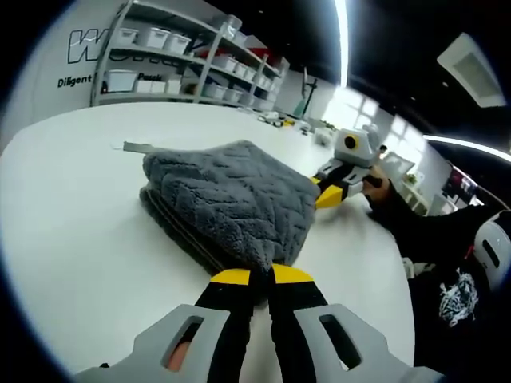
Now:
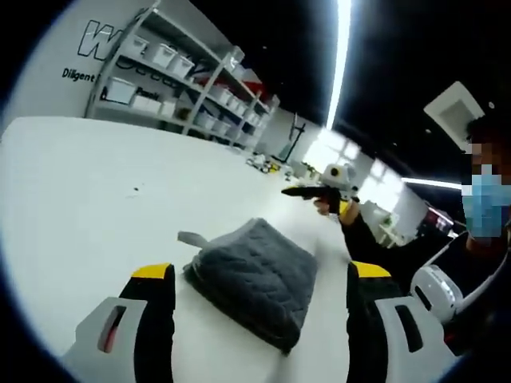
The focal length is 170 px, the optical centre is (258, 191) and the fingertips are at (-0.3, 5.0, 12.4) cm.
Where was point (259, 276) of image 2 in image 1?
[214, 185]
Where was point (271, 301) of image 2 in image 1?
[220, 215]
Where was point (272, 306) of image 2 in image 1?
[219, 223]
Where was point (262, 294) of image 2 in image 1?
[207, 205]
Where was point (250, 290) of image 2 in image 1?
[192, 199]
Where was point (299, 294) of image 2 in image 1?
[279, 219]
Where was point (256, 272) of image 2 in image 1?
[210, 180]
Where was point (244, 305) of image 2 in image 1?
[190, 224]
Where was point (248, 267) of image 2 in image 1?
[200, 174]
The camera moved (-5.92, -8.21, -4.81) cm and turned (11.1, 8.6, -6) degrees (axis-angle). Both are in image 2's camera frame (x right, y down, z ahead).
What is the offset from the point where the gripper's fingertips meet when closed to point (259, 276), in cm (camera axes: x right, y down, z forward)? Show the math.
Same point in image 1: (214, 185)
Lens distortion: small
With the camera's turn undone = (214, 185) rotated by (-11.1, -8.6, 6) degrees = (184, 212)
Parallax in x = 184 - 259 = -75 px
Pixels from centre = 184 - 258 = -74 px
Depth = (focal length * move right - pixels from centre * move ahead) / parallax = (170 * (-5.92) - (-74) * (-4.81)) / (-75) = (-1006.4 - 355.94) / (-75) = -1362.34 / (-75) = 18.2 cm
Right of the camera ~ 0.2 cm
Down from the camera ~ 10.0 cm
From the fingertips = (right, down, depth) - fingertips = (0.2, 10.0, 18.2) - (-0.3, 5.0, 12.4) = (0.5, 5.0, 5.8) cm
Between the fingers? no
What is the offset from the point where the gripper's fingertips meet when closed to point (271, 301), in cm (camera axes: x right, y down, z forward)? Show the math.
Same point in image 1: (220, 215)
Lens distortion: significant, but it mostly cancels in the depth
With the camera's turn undone = (220, 215) rotated by (-11.1, -8.6, 6) degrees = (185, 246)
Parallax in x = 185 - 271 = -86 px
Pixels from centre = 185 - 258 = -73 px
Depth = (focal length * move right - pixels from centre * move ahead) / parallax = (170 * (-5.92) - (-73) * (-4.81)) / (-86) = (-1006.4 - 351.13) / (-86) = -1357.53 / (-86) = 15.8 cm
Right of the camera ~ 1.5 cm
Down from the camera ~ 12.1 cm
From the fingertips = (right, down, depth) - fingertips = (1.5, 12.1, 15.8) - (-0.3, 5.0, 12.4) = (1.8, 7.1, 3.4) cm
Between the fingers? no
